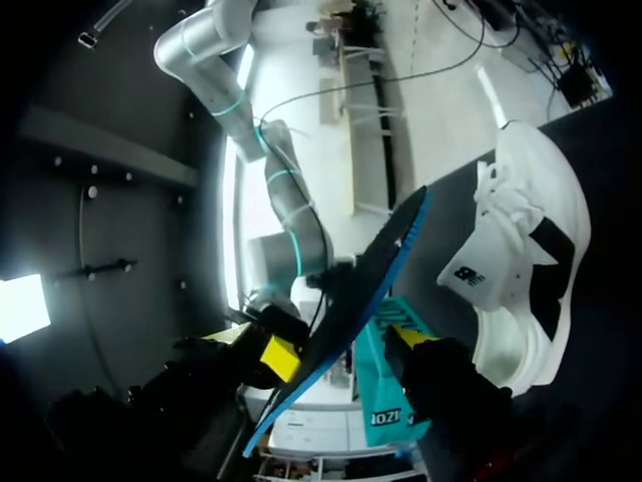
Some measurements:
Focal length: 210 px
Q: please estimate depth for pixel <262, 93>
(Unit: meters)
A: 3.02 metres
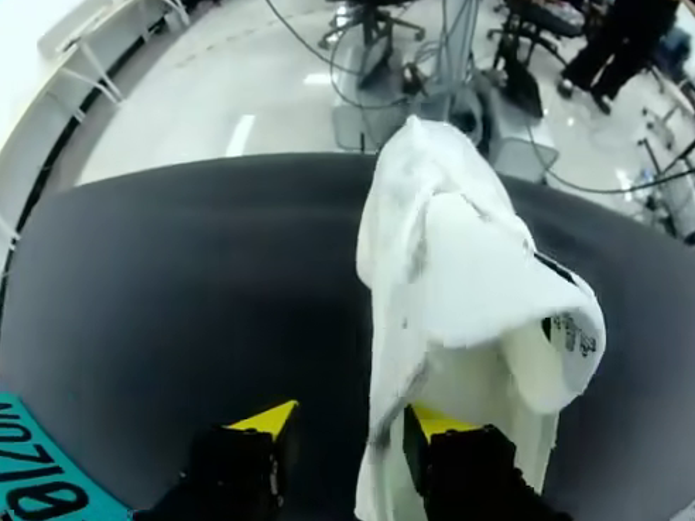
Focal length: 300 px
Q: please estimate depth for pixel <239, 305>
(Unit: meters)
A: 0.21 metres
